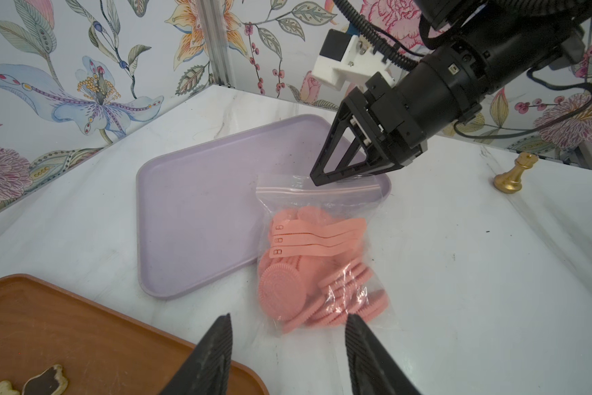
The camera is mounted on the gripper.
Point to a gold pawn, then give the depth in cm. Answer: (512, 174), 28.8 cm
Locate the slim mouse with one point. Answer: Not in frame.
